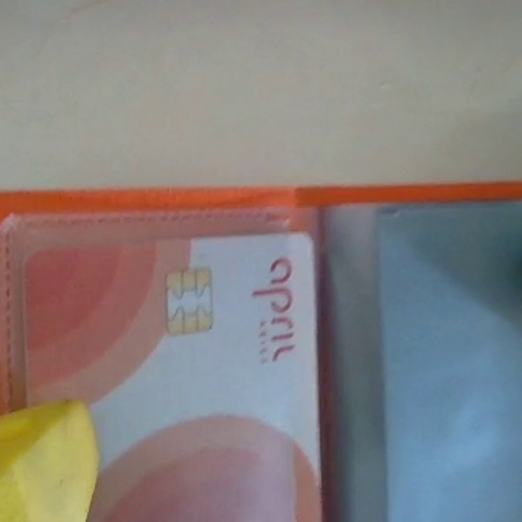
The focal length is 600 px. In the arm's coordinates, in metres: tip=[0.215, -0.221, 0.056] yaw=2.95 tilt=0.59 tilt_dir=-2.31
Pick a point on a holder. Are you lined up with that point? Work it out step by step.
Holder: at (127, 205)
Going straight down, the gripper lands at: (279, 392)
Error right in the image ≈ -0.028 m
Error up in the image ≈ 0.036 m
Image right, in the arm's axes = (cos(yaw), sin(yaw)) = (cos(2.95), sin(2.95)) = (-0.982, 0.190)
Image up, in the arm's axes = (-sin(yaw), cos(yaw)) = (-0.190, -0.982)
Move = error right · image right + error up · image up = -0.028 · (-0.982, 0.190) + 0.036 · (-0.190, -0.982) = (0.021, -0.041) m
Goal = tip + move = (0.215, -0.221) + (0.021, -0.041) = (0.236, -0.262) m
Distance to move = √(0.021² + (-0.041)²) = 0.046 m
Lined up (within 0.02 m)? 0.046 ≥ 0.02, so no
